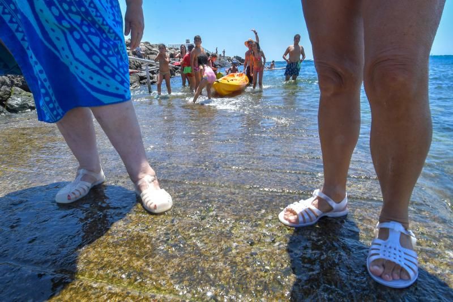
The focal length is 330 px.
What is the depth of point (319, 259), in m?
0.955
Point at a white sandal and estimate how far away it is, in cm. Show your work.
Location: (313, 211)
Opposite edges: (278, 217), (347, 203)
Size in pixels = sqrt((347 - 278)**2 + (217 - 203)**2) = 70 px
True size ~ 23.9 cm
Depth = focal length * true size / size in pixels = 330 * 23.9 / 70 = 112.7 cm
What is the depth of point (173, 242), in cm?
102.6
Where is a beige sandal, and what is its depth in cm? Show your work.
Location: (78, 187)
Opposite edges: (56, 201), (103, 171)
Size in pixels = sqrt((103 - 56)**2 + (201 - 171)**2) = 56 px
True size ~ 22.0 cm
Depth = focal length * true size / size in pixels = 330 * 22.0 / 56 = 129.6 cm
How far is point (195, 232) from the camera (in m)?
1.075
